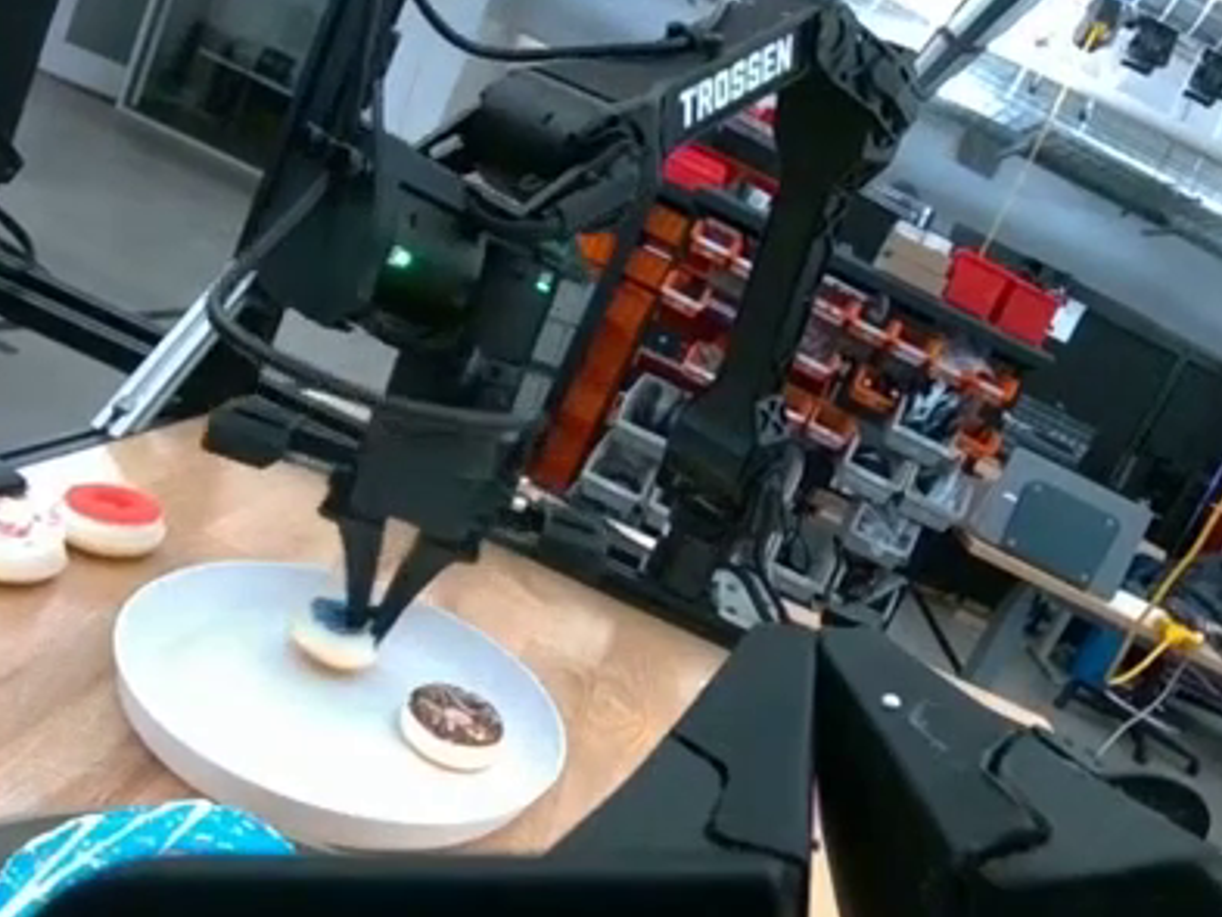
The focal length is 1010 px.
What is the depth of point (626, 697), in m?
0.59
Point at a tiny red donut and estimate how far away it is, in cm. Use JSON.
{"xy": [101, 502], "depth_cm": 48.3}
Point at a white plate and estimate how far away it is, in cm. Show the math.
Position in the image: (275, 732)
Edges: (117, 639), (550, 786)
Size in pixels = √((550 − 117)² + (786 − 639)²) = 457 px
Real size ≈ 18.4 cm
Distance from the camera = focal length × real size ÷ size in pixels = 1010 × 18.4 ÷ 457 = 40.7 cm
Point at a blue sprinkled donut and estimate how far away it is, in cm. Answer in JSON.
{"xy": [38, 862], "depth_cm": 26.1}
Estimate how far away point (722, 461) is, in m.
0.71
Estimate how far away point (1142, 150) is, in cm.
427.2
